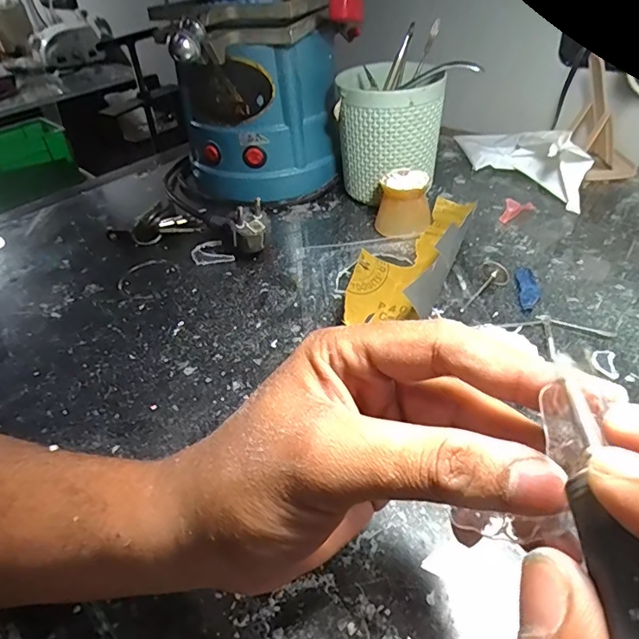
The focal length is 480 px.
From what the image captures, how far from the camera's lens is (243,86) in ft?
1.403

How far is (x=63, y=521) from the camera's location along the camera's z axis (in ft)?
0.566

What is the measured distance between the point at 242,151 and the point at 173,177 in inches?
5.53

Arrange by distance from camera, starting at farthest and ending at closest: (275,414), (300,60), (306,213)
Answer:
(306,213) > (300,60) > (275,414)

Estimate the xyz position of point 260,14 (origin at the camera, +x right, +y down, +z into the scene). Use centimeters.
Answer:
(-4.7, -24.4, 38.7)

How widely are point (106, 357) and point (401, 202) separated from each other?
0.266 meters

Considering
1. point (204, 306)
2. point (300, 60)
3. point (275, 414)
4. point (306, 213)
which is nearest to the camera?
point (275, 414)

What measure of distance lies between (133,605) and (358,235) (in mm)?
324

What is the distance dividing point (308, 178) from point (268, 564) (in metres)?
0.401

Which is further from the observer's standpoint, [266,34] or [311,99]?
[311,99]

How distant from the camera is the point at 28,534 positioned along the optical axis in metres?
0.172

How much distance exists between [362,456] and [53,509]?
0.119m

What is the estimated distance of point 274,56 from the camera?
41.6cm

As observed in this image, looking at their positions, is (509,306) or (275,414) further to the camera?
(509,306)

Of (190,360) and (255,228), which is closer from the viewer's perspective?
(190,360)

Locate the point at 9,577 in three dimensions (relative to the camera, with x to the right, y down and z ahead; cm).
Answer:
(-11.5, 9.6, 18.0)

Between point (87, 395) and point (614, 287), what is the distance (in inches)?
14.94

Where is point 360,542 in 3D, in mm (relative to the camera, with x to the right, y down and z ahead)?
(19, 105, 228)

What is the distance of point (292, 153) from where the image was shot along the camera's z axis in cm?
46.7

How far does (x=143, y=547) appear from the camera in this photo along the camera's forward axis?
16.2 centimetres

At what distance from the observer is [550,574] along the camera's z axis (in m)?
0.095

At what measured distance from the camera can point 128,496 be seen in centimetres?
17.1

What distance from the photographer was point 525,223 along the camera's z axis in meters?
0.432
